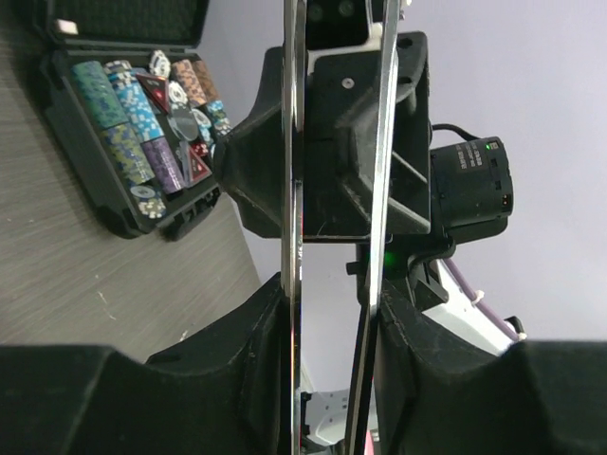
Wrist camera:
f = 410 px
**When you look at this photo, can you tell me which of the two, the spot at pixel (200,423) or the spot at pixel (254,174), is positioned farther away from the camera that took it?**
the spot at pixel (254,174)

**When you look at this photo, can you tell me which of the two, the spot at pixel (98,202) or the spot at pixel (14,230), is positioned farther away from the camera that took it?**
the spot at pixel (98,202)

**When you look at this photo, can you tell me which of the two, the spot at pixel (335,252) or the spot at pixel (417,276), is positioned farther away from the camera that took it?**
the spot at pixel (335,252)

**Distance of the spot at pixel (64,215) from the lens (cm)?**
46 cm

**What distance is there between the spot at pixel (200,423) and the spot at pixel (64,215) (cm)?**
47 cm

